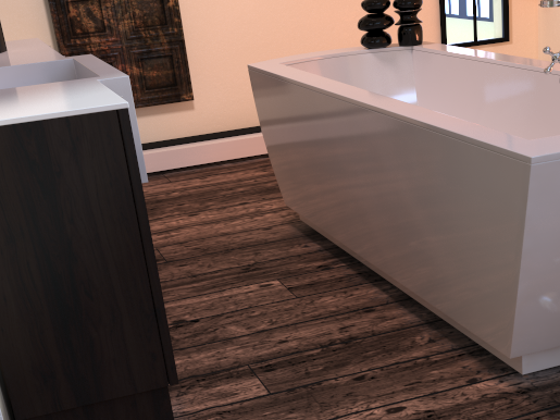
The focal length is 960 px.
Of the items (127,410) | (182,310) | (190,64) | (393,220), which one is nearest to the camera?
(127,410)

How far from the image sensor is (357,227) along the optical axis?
3.20 metres

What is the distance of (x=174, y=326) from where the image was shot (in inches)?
121

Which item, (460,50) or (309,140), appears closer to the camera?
(309,140)

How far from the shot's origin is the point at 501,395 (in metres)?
2.40

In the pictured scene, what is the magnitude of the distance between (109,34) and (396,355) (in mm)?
2949

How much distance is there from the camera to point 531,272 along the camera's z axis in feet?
7.25

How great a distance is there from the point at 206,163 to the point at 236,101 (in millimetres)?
401

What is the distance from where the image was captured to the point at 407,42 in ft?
13.3

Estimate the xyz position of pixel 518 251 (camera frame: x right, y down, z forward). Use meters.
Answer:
(0.54, 0.10, 2.18)

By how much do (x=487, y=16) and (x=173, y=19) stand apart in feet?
6.24

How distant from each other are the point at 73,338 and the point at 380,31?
2403mm

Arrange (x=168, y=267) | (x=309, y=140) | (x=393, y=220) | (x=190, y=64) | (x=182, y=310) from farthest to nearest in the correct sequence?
(x=190, y=64) > (x=168, y=267) > (x=309, y=140) > (x=182, y=310) > (x=393, y=220)

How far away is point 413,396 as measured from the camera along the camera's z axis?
2446 mm

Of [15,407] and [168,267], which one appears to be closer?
[15,407]

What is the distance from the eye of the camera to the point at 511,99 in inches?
134

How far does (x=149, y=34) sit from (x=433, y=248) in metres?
2.89

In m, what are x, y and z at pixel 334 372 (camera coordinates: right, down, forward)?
(0.15, 0.45, 2.63)

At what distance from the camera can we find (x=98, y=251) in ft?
6.69

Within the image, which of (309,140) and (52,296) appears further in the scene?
(309,140)

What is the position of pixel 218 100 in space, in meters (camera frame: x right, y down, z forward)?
(-0.34, -0.60, 5.37)

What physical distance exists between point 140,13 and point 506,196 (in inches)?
129

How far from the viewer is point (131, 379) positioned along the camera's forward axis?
2.15 metres
